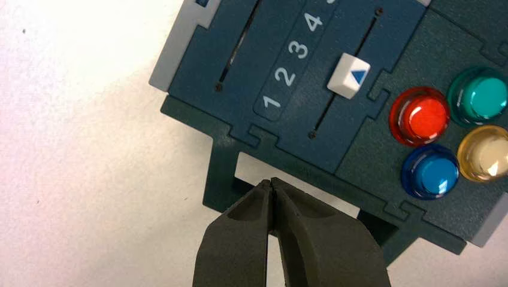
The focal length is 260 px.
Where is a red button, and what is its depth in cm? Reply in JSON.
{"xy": [420, 110], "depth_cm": 13.6}
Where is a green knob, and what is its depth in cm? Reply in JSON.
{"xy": [478, 89], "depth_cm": 13.6}
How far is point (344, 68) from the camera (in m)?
0.131
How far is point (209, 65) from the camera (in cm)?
13.3
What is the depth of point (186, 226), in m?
0.237
